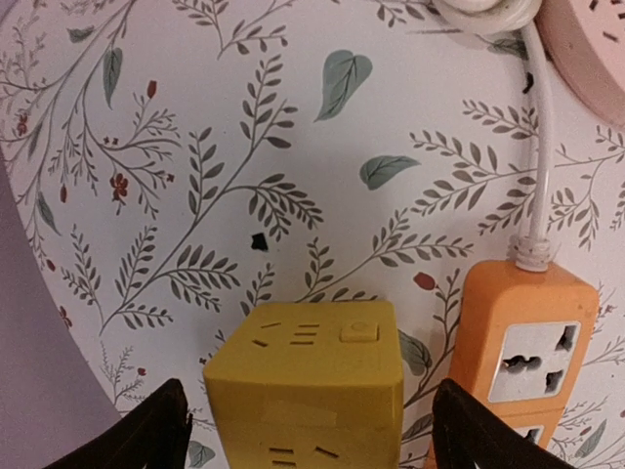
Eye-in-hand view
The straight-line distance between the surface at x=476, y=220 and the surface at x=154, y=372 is 0.183 metres.
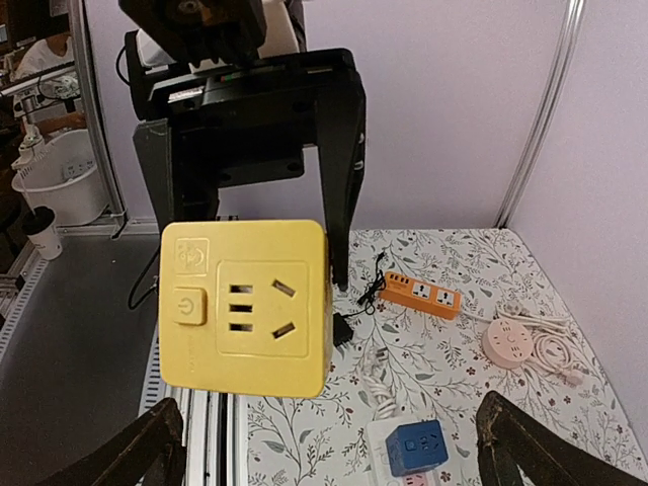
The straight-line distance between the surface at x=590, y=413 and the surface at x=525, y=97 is 0.699 metres.
